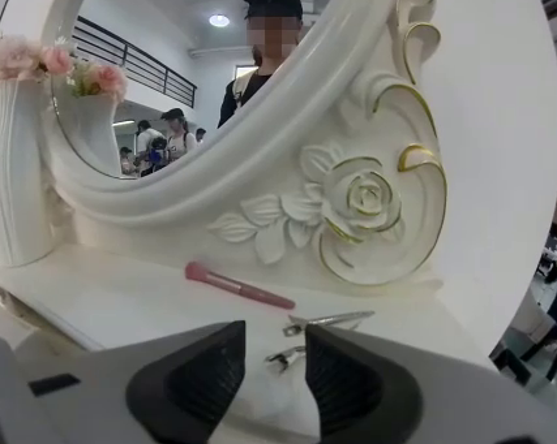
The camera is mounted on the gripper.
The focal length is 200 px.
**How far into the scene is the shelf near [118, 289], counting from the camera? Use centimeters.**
about 16cm

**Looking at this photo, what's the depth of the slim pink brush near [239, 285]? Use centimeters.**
about 18cm

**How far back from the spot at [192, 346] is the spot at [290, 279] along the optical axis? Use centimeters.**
about 12cm

